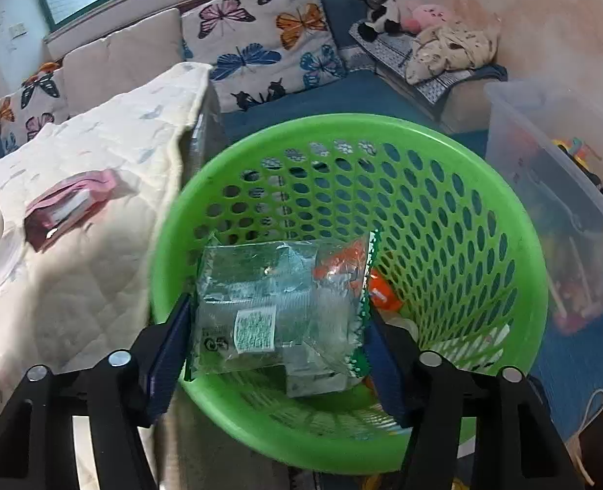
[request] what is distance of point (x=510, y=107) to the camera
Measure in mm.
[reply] 357 mm
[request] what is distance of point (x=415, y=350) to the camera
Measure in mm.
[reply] 85 mm
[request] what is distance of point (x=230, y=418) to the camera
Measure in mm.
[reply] 126 mm
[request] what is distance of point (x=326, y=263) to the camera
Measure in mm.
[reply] 112 mm
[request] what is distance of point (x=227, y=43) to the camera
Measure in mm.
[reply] 885 mm
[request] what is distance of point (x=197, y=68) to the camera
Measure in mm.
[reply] 458 mm
